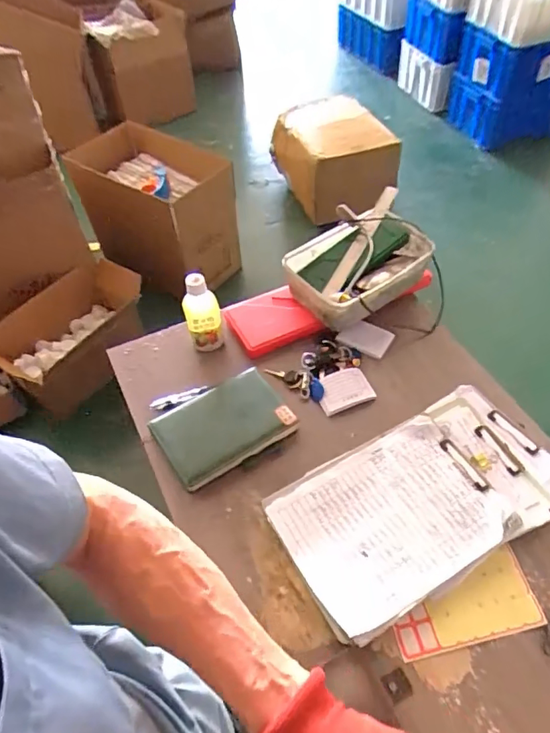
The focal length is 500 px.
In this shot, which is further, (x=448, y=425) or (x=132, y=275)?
(x=132, y=275)

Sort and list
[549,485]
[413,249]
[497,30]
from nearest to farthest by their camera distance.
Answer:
[549,485] < [413,249] < [497,30]

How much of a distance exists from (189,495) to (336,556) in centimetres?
24.4

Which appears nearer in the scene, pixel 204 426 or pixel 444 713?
pixel 444 713

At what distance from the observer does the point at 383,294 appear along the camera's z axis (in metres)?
0.884

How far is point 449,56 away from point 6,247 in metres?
1.801

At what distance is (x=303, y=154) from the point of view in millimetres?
1861

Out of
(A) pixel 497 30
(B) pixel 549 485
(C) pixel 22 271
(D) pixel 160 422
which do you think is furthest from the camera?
(A) pixel 497 30

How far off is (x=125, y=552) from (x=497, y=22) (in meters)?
2.191

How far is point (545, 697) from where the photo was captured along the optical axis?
0.562 m

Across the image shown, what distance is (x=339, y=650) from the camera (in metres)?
0.623

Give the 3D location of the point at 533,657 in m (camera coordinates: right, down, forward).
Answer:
(0.325, 0.366, 0.588)

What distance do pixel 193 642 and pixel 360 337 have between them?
2.194 ft

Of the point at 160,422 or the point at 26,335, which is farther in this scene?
the point at 26,335

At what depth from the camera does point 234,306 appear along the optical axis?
95.6 cm

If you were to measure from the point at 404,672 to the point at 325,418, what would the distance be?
39.1cm

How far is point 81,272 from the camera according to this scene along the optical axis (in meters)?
1.717

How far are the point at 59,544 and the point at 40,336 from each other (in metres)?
1.490

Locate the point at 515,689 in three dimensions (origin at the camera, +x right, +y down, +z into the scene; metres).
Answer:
(0.294, 0.395, 0.569)

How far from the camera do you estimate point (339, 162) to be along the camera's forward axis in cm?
182.4

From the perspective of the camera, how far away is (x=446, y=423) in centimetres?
76.1

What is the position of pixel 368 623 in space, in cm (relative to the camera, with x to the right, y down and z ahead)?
(11.7, 32.1, 59.6)

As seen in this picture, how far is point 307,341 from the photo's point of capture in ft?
3.049
